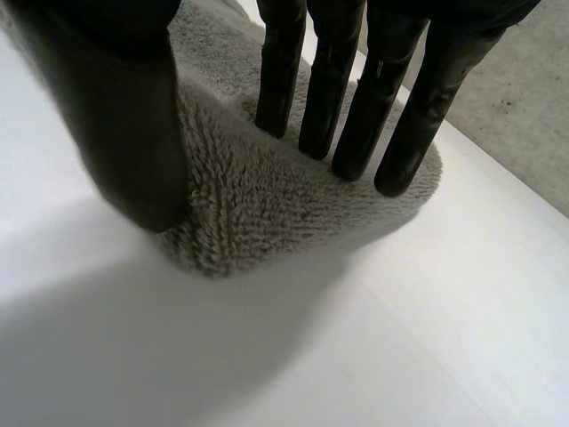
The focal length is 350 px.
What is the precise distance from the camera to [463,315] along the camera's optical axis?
0.19 m

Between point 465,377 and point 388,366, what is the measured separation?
0.152ft

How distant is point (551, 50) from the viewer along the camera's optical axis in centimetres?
51.6

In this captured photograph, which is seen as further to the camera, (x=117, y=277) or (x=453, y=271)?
(x=453, y=271)

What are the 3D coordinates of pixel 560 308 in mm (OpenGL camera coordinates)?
(212, -74, -264)

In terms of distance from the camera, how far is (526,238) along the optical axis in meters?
0.35

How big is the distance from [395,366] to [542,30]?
1.995 feet

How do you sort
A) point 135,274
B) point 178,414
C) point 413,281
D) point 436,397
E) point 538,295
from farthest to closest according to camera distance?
point 538,295, point 413,281, point 436,397, point 135,274, point 178,414

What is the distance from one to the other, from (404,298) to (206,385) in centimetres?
11.1

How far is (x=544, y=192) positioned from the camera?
56.0cm

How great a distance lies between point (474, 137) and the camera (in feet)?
1.97

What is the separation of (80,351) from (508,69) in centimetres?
67.2

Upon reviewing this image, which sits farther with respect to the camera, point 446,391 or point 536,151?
point 536,151

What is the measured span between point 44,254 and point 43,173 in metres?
0.04

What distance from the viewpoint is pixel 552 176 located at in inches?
21.64

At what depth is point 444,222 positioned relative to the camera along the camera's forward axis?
0.864 ft

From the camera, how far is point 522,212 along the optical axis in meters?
0.42

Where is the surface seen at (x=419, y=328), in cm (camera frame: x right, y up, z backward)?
(6.4, -5.5, -16.3)

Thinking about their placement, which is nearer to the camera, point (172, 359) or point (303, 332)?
point (172, 359)

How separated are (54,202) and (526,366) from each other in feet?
0.77

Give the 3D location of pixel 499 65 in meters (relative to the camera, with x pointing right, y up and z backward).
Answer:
(0.351, 0.234, -0.558)

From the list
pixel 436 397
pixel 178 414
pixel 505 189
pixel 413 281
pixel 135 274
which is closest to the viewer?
pixel 178 414

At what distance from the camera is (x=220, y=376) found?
10.3 centimetres
